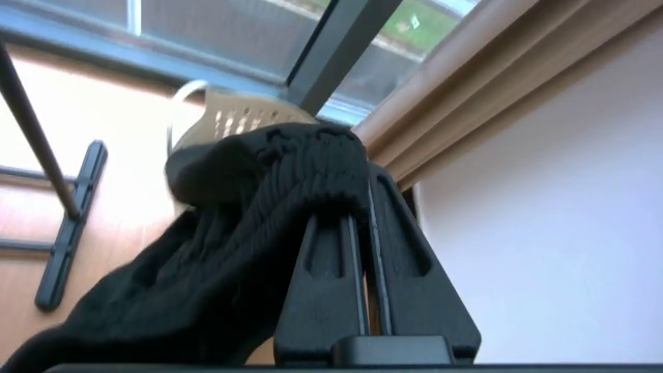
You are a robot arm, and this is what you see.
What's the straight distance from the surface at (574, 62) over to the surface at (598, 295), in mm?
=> I get 556 mm.
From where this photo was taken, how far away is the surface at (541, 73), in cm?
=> 79.5 cm or so.
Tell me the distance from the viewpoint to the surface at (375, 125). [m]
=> The surface at (375, 125) sits about 1.013 m away.
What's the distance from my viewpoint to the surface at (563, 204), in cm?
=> Close to 83.6 cm.
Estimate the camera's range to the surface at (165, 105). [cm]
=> I'd say 96.4 cm.
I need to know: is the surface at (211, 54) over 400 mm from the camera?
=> yes
